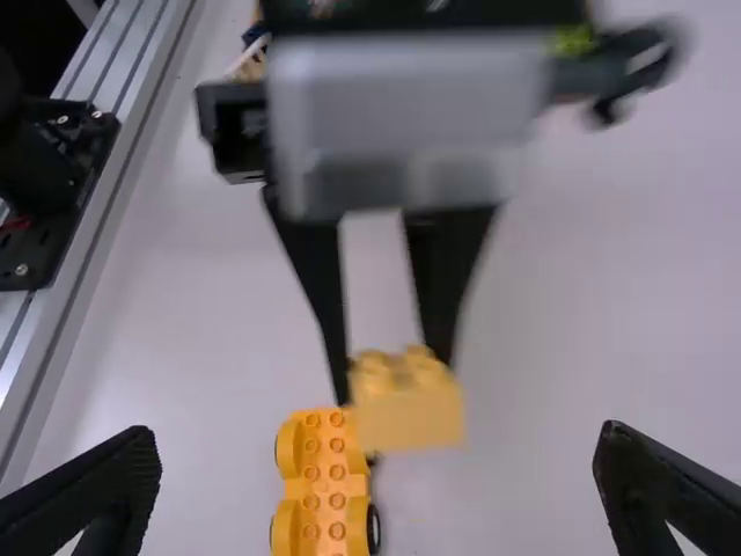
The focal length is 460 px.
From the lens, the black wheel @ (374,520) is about 26.1 centimetres away.
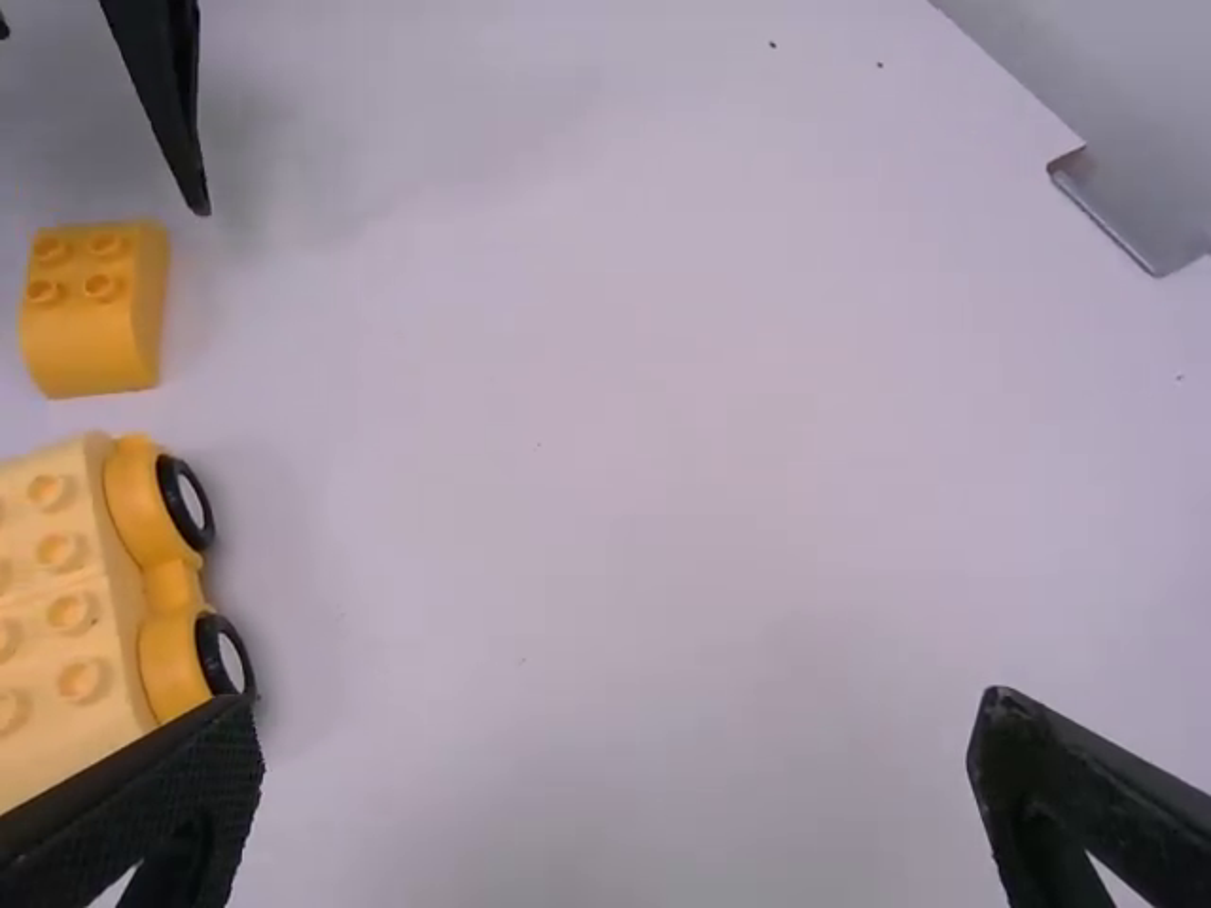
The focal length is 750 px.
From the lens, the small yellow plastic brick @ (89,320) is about 22.0 centimetres away.
